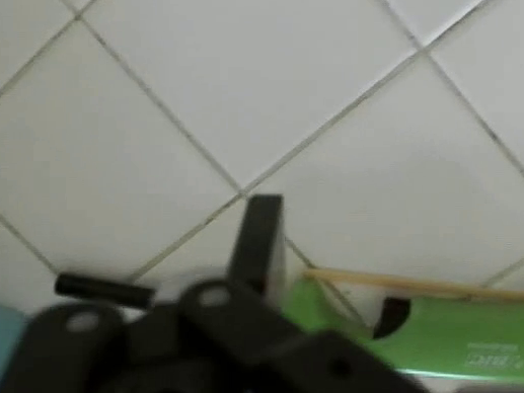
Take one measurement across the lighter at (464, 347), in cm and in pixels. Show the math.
Physical span: about 3.5 cm
Edge pixels: (463, 376), (468, 300)
Span in pixels = sqrt((468 - 463)^2 + (376 - 300)^2) = 76 px
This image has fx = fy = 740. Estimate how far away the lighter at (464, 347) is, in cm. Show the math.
Distance from the camera = focal length * physical span / span in pixels = 740 * 3.5 / 76 = 34.1 cm
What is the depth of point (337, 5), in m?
0.321
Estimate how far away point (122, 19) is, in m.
0.336
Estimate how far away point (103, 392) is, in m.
0.099
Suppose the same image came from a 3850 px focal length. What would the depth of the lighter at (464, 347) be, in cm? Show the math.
Distance from the camera = focal length * physical span / span in pixels = 3850 * 3.5 / 76 = 177.3 cm
